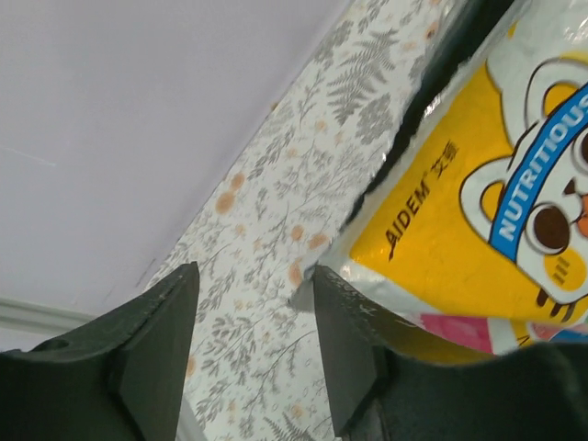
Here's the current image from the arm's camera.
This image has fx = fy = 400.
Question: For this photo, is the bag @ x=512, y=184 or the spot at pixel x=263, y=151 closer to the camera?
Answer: the bag @ x=512, y=184

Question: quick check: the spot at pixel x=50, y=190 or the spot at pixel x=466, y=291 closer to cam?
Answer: the spot at pixel x=466, y=291

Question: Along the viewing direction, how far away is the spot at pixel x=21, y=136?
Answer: 0.465 m

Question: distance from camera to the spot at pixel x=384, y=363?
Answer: 0.068 m

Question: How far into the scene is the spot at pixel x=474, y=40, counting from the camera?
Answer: 0.162 m

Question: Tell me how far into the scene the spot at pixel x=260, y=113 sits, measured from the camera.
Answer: 0.672 m

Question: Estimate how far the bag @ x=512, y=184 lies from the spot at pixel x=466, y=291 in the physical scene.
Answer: 0.058 m

